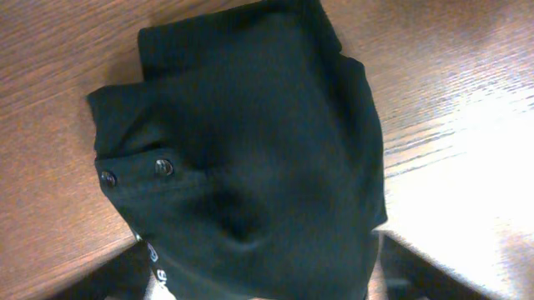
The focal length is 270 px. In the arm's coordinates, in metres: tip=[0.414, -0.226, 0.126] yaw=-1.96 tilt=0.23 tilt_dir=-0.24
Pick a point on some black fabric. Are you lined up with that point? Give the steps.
Black fabric: pixel (249, 107)
Going straight down, the gripper lands at: (271, 164)
Gap right in the picture ≈ -0.016 m
Gap up in the picture ≈ 0.040 m
Picture right, in the arm's axes = (cos(yaw), sin(yaw)) = (cos(-1.96), sin(-1.96)) = (-0.379, -0.925)
Picture up, in the arm's axes = (-sin(yaw), cos(yaw)) = (0.925, -0.379)
Move = gap right × picture right + gap up × picture up = -0.016 × (-0.379, -0.925) + 0.040 × (0.925, -0.379) = (0.043, 0.000) m
Goal = tip + move = (0.414, -0.226) + (0.043, 0.000) = (0.457, -0.226) m
Distance to move = √(0.043² + 0.000²) = 0.043 m
Lined up (within 0.02 m)? 0.043 ≥ 0.02, so no
